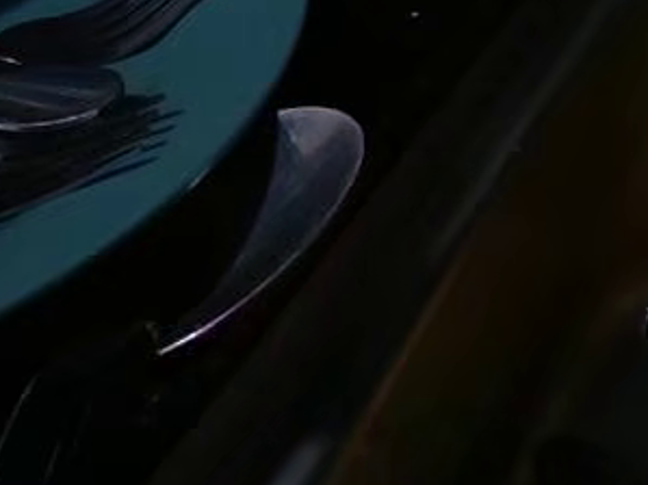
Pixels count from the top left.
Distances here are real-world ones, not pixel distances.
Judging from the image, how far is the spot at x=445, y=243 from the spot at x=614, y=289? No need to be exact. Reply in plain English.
The vector from the spot at x=445, y=243 to the spot at x=614, y=289 has a length of 20 centimetres.
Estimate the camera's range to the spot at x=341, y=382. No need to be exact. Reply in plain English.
Relative to the camera, the spot at x=341, y=382 sits at a depth of 18 centimetres.
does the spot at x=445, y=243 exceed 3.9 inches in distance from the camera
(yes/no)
Yes.
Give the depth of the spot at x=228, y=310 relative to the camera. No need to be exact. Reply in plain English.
Relative to the camera, the spot at x=228, y=310 sits at a depth of 14 centimetres.
